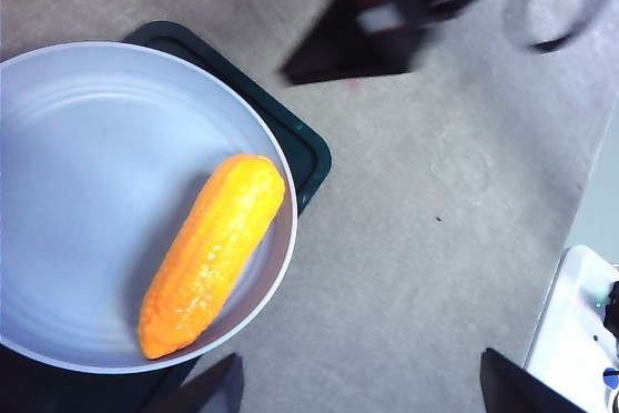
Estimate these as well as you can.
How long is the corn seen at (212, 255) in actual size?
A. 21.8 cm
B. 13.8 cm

B

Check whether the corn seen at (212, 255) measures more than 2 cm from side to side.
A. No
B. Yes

B

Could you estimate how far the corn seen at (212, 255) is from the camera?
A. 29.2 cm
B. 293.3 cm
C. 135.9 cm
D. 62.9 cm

A

